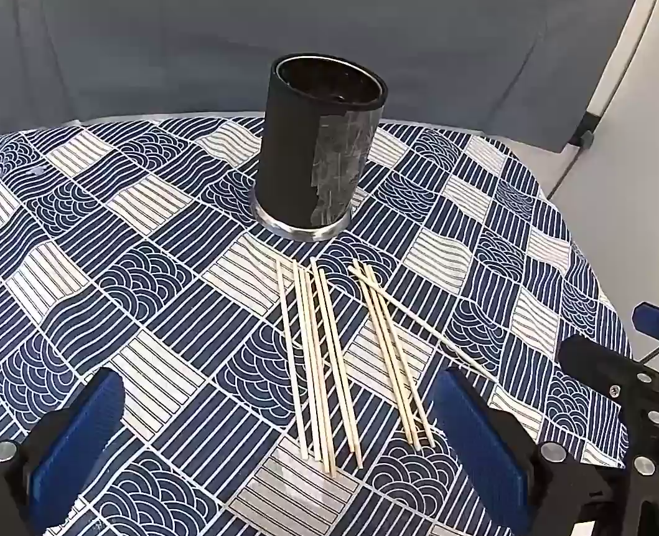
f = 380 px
how much deeper in the frame is the surface at x=344, y=56 than the surface at x=378, y=363
Use millimeters. -> 142
Camera-to-surface at x=588, y=210 range in millimeters? -> 737
How far is the surface at x=73, y=488 from me, looking through this camera in millimeters? -> 64
Pick the farther one: the surface at x=127, y=134 or the surface at x=289, y=457. -> surface at x=127, y=134
depth from camera for the surface at x=494, y=9
Use millimeters. -> 445
what is distance between the surface at x=494, y=9 and the surface at x=378, y=363
Use millimeters. -> 530
